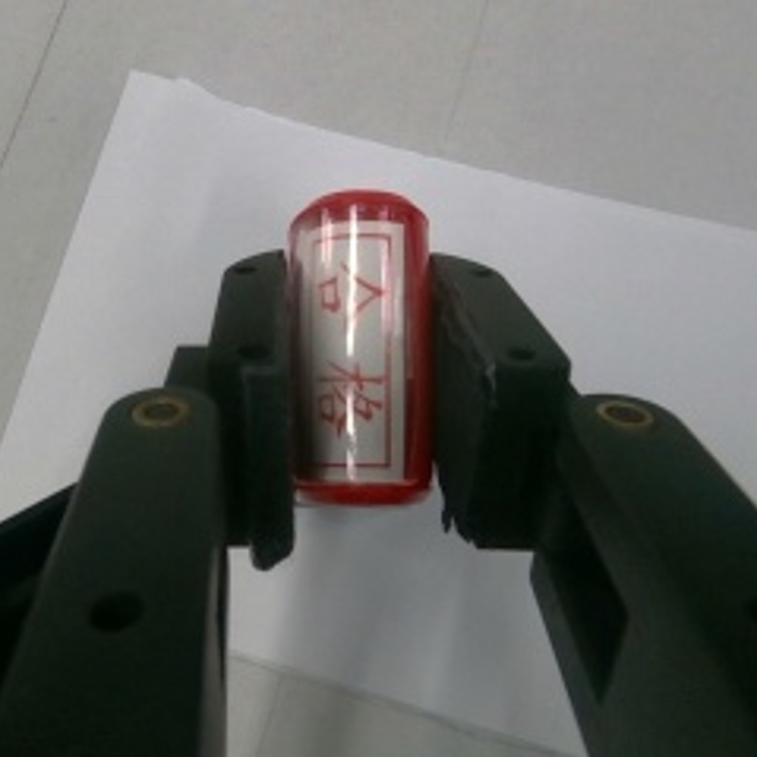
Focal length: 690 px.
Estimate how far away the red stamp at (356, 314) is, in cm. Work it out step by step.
True span ≈ 4.8 cm
Edges: (356, 190), (356, 503)
Span in the image = 503 − 190 = 313 px
Depth = focal length × true span ÷ span in the image = 690 × 4.8 ÷ 313 = 10.6 cm
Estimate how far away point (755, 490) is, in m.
0.13
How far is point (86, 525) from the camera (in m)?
0.06
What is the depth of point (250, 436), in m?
0.09
